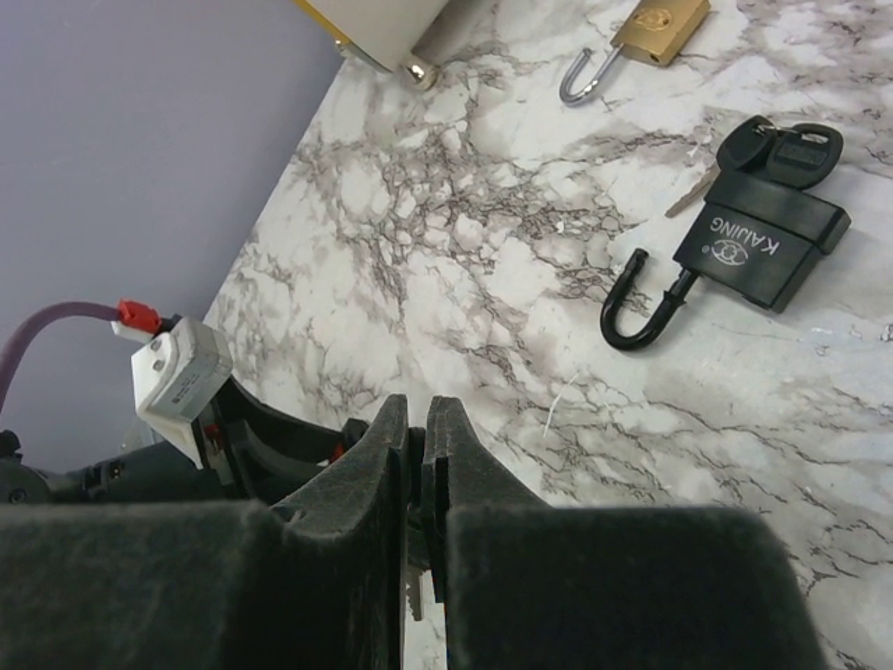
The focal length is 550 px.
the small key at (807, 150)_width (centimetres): 2.6
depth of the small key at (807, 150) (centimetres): 23.6
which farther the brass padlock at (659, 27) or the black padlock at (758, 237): brass padlock
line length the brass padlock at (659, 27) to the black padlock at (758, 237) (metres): 0.168
